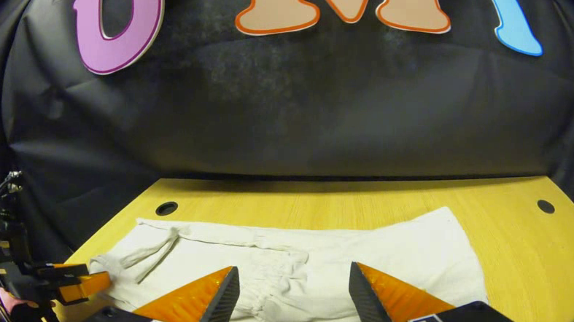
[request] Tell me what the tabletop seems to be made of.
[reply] Light wood or wood-effect board.
[request] Estimate the distance from the camera to the spot at pixel (x=203, y=189). Tell me briefly.
[reply] Estimated at 47.0 cm.
[request] Depth of the spot at pixel (x=278, y=288) from the viewer? Tell me briefly.
[reply] About 23.5 cm.
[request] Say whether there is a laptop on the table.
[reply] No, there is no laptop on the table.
[request] Find the depth of the trousers located at (x=427, y=253). Answer in a sentence.
[reply] The depth is 24.4 cm.
[request] I need the actual distance from the trousers located at (x=427, y=253) to the spot at pixel (x=419, y=61), not the on-screen one. Answer in a sentence.
[reply] It's about 29.8 cm.
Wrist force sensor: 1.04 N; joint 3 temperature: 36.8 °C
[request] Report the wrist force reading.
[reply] 1.04 N
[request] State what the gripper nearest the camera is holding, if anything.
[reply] Its orange and black fingers are open and don't seem to be holding anything.
